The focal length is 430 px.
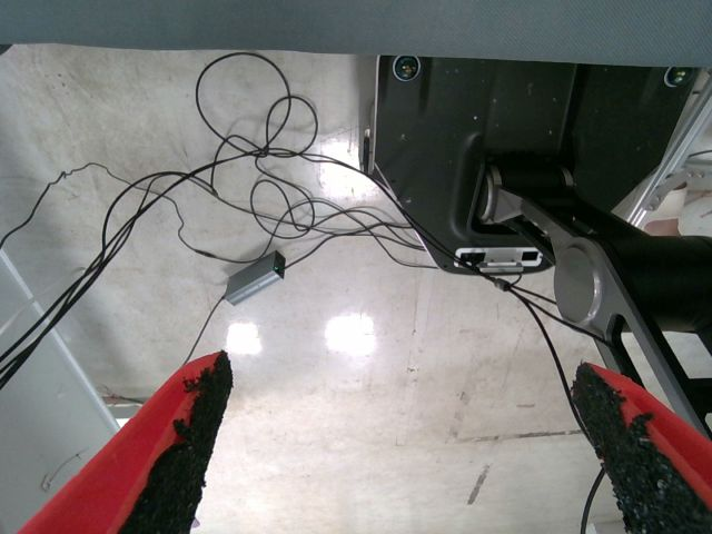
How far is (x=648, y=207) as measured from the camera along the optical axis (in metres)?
1.215

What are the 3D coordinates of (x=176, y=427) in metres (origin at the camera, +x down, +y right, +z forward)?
(0.027, -0.032, 0.074)

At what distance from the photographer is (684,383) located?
0.393m

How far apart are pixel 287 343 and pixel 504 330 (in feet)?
2.902

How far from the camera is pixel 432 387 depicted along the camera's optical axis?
2028 mm

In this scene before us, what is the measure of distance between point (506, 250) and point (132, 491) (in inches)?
40.52

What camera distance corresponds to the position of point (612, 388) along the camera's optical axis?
0.086 meters

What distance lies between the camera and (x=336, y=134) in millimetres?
1155

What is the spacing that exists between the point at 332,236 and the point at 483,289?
0.609 m

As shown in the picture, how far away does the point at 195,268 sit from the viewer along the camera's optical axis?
1453mm

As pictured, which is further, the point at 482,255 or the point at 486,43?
the point at 482,255

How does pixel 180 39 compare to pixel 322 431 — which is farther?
pixel 322 431

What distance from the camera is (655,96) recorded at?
0.831 meters

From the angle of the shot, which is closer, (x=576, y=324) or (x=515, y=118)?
(x=576, y=324)

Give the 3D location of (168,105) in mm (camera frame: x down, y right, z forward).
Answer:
(-415, -487, 1072)

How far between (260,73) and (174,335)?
108.7cm

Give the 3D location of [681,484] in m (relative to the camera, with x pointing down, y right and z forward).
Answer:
(0.034, 0.051, 0.069)

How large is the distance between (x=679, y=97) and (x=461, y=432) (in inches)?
76.88

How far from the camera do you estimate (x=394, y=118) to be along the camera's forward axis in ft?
2.758

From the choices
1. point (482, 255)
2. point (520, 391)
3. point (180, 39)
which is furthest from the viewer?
point (520, 391)

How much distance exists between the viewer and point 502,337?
1799 millimetres

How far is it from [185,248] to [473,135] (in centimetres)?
97.1

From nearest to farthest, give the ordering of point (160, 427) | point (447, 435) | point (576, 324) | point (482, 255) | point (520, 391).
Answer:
1. point (160, 427)
2. point (576, 324)
3. point (482, 255)
4. point (520, 391)
5. point (447, 435)
